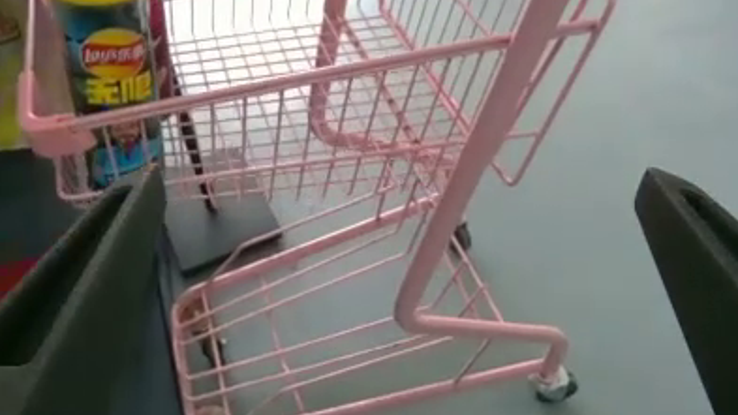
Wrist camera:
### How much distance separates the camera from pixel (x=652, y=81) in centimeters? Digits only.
164.1

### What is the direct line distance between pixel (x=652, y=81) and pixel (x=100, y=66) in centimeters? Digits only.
154.2

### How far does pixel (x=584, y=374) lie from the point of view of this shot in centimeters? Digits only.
111.6

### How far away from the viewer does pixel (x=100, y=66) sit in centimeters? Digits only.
43.0

